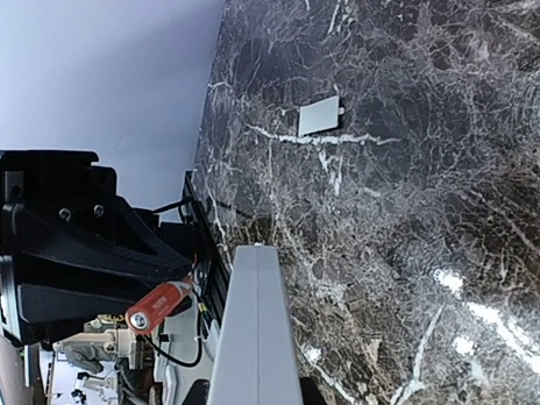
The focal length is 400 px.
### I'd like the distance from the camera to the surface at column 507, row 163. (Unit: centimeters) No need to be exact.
15 centimeters.

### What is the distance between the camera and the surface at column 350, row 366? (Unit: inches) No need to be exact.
About 10 inches.

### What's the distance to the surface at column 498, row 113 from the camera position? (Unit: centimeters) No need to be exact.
About 16 centimeters.

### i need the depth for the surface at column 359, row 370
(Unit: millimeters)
Looks like 236 millimeters.

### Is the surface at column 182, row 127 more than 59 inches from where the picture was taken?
No

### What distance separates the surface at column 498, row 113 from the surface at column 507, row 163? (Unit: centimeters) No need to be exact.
Approximately 2 centimeters.

